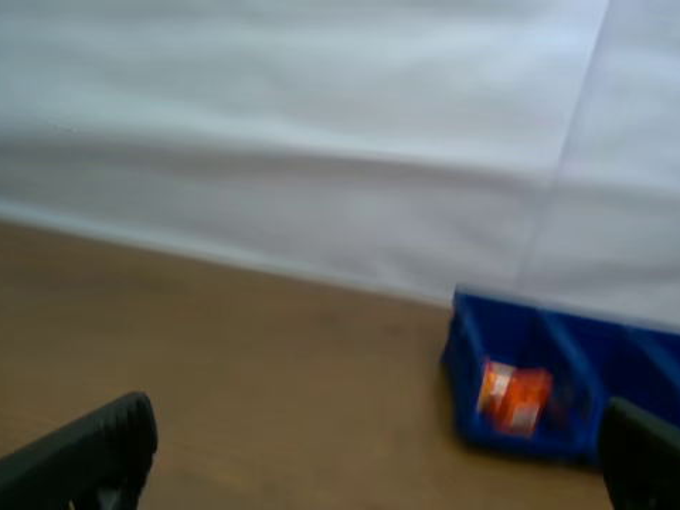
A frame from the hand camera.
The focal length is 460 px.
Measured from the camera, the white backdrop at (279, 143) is 58.6 cm away.
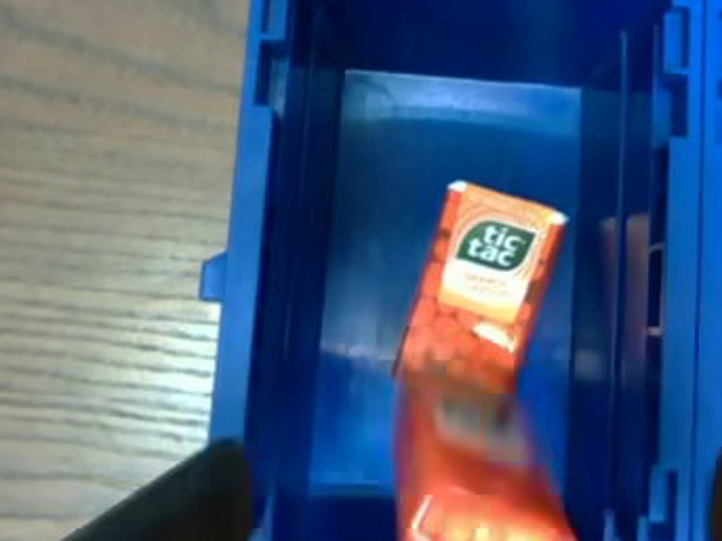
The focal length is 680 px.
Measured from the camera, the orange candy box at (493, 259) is 19.4 cm away.
